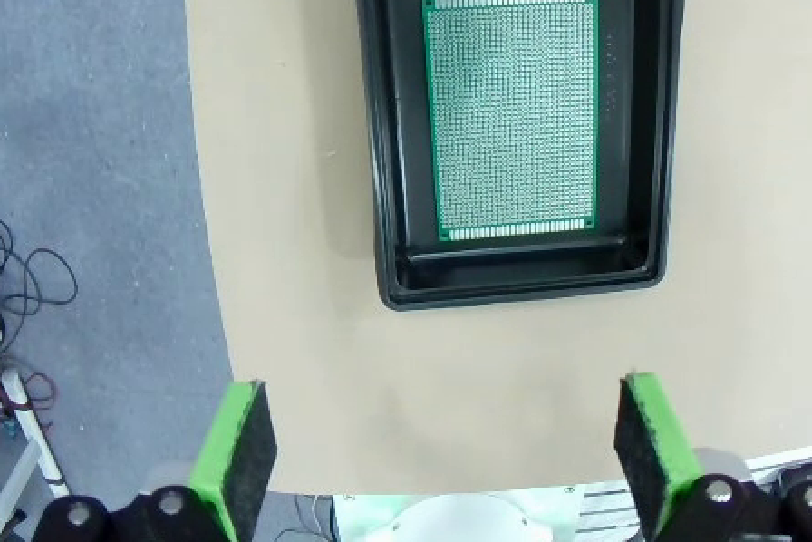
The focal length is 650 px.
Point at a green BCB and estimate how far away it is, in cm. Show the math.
Pixel: (517, 116)
Edges: (431, 119), (597, 109)
Size in pixels = sqrt((597 - 431)**2 + (119 - 109)**2) = 166 px
Real size ~ 7.9 cm
Depth = focal length * real size / size in pixels = 650 * 7.9 / 166 = 30.9 cm
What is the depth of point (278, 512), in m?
1.567
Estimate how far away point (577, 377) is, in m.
0.365
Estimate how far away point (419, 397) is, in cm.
36.3
